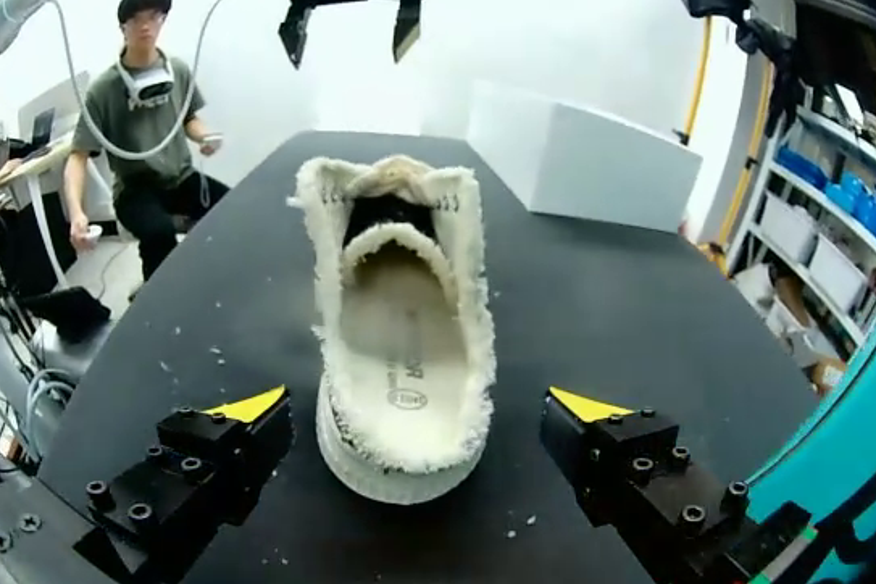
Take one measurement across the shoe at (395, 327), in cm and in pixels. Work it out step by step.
Real size ≈ 7.1 cm
Edges: (319, 335), (490, 318)
Size in pixels = √((490 − 319)² + (335 − 318)²) = 172 px
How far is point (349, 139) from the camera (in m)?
0.626
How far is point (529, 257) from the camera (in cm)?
31.0
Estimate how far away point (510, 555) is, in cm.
10.2
